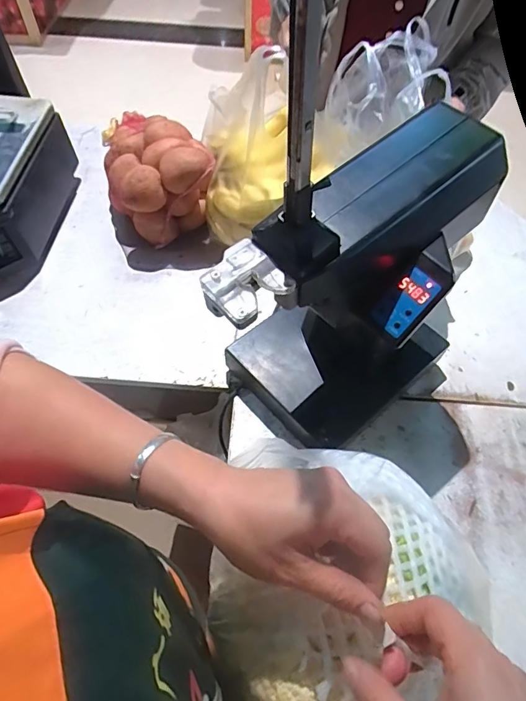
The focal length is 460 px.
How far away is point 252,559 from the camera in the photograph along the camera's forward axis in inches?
10.47

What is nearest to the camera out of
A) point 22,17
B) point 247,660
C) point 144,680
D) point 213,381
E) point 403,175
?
point 144,680

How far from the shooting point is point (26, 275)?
0.765 m

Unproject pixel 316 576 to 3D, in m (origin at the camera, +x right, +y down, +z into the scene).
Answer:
(0.030, 0.127, 0.261)

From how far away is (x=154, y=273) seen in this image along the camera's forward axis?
79.6cm

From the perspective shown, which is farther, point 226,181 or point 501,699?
point 226,181

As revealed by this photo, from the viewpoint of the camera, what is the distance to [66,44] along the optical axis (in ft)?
7.211

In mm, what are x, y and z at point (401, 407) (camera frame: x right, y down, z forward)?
(198, 82, 664)

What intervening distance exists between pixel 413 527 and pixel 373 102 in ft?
2.000

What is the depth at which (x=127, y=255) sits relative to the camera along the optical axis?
31.88 inches

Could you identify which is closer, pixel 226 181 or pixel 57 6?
pixel 226 181

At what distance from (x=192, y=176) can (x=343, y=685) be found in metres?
0.626

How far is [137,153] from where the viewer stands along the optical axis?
74.1 centimetres

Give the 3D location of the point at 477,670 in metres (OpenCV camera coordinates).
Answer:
(0.099, 0.147, 0.213)

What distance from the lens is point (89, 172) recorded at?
0.908m

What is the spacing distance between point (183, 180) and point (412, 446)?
0.505m

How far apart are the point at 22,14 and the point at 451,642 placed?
2679 millimetres

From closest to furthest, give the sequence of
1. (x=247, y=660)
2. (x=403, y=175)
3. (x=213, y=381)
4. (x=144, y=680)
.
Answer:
(x=144, y=680), (x=247, y=660), (x=403, y=175), (x=213, y=381)

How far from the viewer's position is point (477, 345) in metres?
0.722

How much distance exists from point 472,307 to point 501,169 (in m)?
0.366

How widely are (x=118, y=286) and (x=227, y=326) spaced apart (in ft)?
0.679

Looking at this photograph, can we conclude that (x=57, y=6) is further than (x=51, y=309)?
Yes

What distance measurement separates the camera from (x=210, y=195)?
750 millimetres
